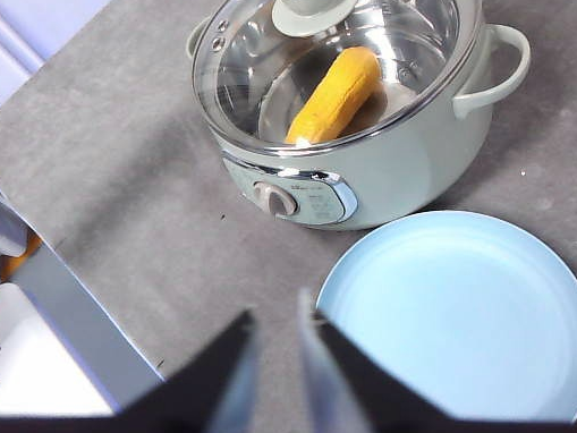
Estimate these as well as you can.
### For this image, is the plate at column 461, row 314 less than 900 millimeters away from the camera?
Yes.

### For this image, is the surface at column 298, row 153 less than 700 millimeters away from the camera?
Yes.

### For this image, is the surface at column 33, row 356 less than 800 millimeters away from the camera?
Yes.

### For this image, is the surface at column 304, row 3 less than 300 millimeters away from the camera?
No.

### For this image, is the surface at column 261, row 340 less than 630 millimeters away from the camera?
Yes.

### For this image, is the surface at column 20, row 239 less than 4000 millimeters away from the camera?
Yes.

